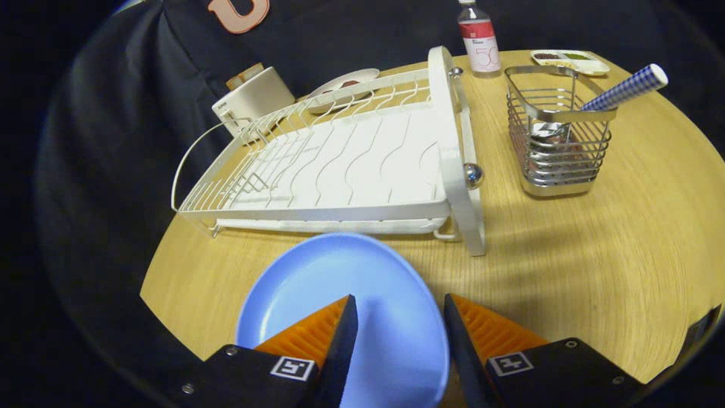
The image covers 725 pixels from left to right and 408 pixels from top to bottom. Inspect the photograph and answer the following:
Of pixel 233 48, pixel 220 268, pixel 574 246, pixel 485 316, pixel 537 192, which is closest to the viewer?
pixel 485 316

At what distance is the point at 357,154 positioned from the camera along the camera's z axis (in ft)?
1.051

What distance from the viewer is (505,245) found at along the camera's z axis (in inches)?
6.64

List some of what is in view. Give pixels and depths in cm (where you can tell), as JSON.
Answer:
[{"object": "white dish rack", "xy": [357, 159], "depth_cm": 31.2}, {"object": "cream appliance", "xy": [251, 97], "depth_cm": 50.0}, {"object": "wire basket", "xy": [559, 136]}, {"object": "spoon", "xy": [620, 90]}, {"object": "blue plate", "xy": [388, 311]}, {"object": "wooden table", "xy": [624, 281]}]

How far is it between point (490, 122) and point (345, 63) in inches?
22.67

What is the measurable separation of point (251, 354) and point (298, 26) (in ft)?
2.786

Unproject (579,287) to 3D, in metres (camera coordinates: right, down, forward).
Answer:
(0.148, 0.070, 0.115)

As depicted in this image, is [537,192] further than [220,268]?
No

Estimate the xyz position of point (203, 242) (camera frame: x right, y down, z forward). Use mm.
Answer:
(-306, 85, 402)

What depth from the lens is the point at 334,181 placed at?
1.003 feet

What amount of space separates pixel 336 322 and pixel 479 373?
77mm

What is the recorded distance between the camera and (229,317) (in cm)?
24.6

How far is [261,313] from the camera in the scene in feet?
0.671

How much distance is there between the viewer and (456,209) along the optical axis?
13.0 cm

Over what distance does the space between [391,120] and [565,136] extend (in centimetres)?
23.3

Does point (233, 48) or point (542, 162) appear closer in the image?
point (542, 162)

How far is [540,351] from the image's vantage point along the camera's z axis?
0.058 metres

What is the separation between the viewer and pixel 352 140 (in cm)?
34.8
